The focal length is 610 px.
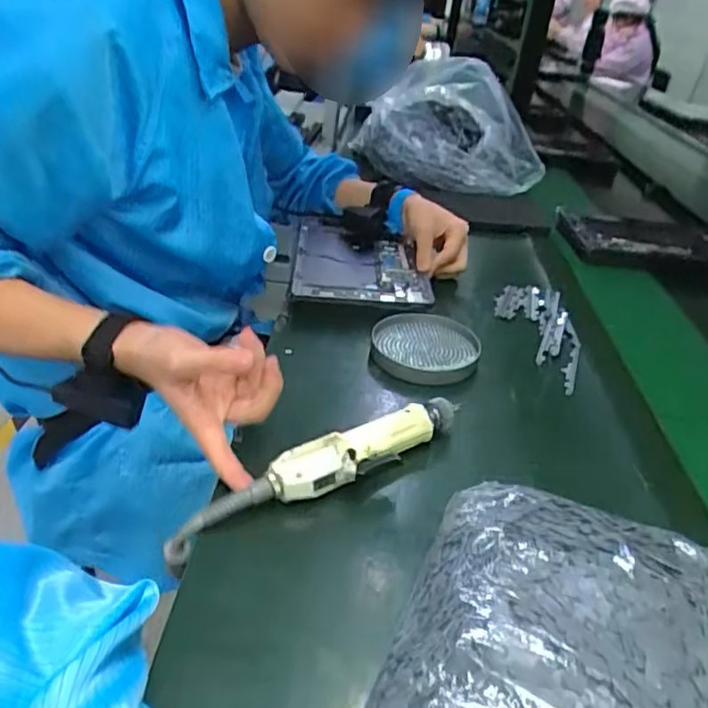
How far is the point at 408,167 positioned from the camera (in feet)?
3.791

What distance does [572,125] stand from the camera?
5.345 feet

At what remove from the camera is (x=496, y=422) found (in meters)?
0.564

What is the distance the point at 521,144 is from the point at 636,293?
0.404m

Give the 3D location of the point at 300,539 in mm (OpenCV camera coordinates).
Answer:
(-38, 132, 435)

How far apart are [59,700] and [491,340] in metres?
0.553

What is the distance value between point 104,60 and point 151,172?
0.106m

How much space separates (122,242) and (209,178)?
0.109m

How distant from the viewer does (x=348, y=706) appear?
0.333 m

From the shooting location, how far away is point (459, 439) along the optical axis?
1.823ft

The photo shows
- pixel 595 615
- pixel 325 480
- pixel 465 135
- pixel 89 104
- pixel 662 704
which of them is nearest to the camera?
pixel 662 704

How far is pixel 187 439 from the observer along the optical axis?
704 mm

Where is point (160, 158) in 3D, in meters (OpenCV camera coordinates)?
(-0.183, -0.185, 0.577)

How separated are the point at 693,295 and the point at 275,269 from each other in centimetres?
75.2

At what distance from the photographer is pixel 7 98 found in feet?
1.555

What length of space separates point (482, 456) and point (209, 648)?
0.281 metres

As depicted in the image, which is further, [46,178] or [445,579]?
[46,178]

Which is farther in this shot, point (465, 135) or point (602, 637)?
point (465, 135)

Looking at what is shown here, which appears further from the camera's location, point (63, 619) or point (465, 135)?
point (465, 135)

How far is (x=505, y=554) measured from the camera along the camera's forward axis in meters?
0.403

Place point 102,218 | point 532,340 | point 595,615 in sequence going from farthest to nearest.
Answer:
point 532,340
point 102,218
point 595,615

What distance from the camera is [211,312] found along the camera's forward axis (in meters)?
0.716

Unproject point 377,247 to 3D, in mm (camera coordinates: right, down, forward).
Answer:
(32, -146, 837)
